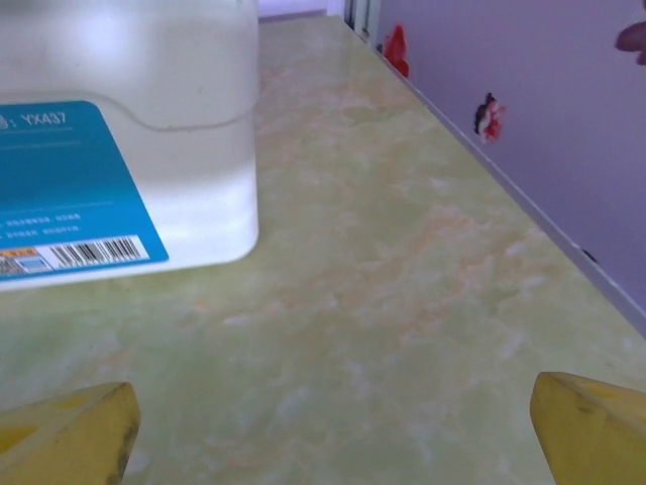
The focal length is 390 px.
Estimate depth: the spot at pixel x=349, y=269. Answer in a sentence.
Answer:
The depth is 23.7cm.
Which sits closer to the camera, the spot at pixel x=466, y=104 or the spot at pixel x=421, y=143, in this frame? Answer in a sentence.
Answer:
It's the spot at pixel x=421, y=143.
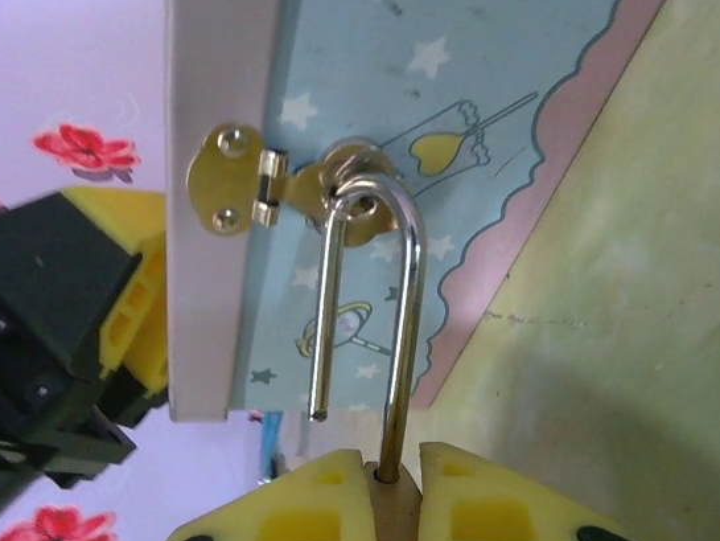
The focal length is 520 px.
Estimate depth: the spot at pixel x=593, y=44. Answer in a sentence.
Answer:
The depth is 8.4cm.
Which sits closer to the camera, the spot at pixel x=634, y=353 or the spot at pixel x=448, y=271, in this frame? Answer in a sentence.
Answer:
It's the spot at pixel x=634, y=353.
